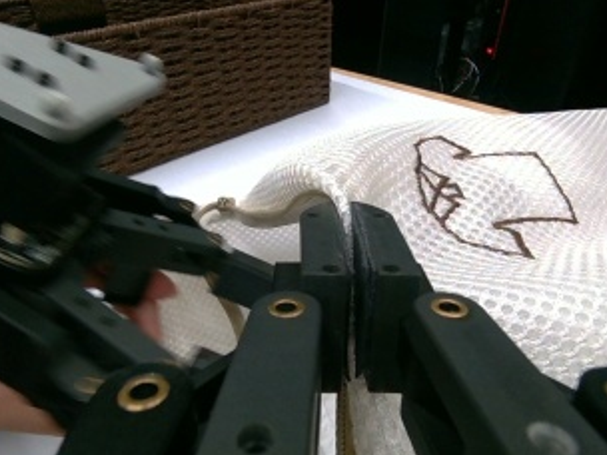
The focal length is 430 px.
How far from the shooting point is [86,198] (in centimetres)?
16.4

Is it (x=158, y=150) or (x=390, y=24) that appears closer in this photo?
(x=158, y=150)

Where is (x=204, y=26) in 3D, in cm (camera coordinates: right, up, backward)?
(-8.5, 17.3, -37.1)

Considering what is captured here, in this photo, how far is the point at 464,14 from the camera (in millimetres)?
1732

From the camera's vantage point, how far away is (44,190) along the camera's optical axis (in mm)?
128

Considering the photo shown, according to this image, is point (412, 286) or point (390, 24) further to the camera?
point (390, 24)

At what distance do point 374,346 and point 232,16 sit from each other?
377 millimetres

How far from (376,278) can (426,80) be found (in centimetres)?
173.5

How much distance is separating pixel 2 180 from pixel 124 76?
4.8 cm

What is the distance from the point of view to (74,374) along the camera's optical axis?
0.398ft

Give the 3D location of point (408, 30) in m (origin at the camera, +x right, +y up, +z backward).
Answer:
(0.368, 0.691, -1.511)

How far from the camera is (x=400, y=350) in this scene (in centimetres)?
8.0

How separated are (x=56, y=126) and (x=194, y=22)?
0.296 meters

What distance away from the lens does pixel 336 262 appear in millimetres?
85

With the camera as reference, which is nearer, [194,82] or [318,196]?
[318,196]

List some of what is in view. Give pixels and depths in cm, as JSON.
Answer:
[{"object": "basket", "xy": [212, 44], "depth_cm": 38.2}]

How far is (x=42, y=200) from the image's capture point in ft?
0.427

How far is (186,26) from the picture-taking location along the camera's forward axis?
360 mm
